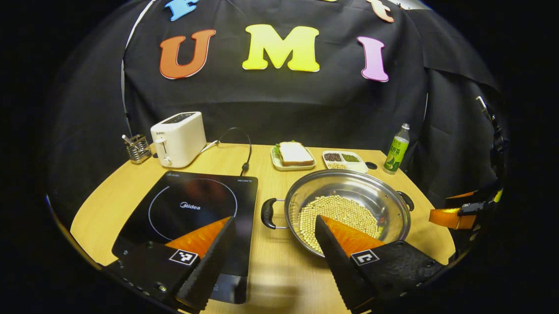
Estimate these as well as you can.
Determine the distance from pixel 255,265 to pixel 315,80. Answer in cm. around 74.0 cm
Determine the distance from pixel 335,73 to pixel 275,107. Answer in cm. around 33.7 cm
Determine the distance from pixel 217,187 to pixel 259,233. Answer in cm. around 14.7 cm
